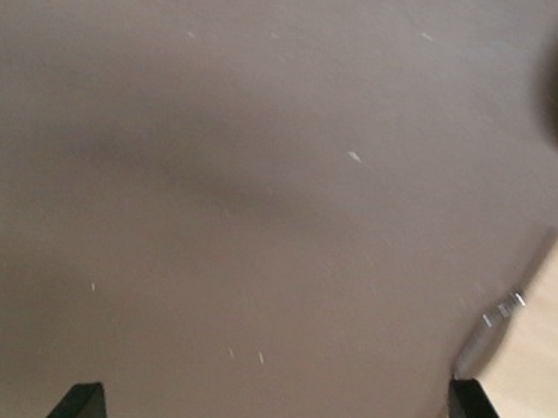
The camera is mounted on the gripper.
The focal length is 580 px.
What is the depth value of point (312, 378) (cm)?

51.1

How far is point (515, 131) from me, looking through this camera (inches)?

17.4

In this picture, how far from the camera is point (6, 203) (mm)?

497

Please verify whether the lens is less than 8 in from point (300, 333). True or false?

false

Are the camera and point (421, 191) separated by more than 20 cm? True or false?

true

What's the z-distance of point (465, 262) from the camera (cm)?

47.3

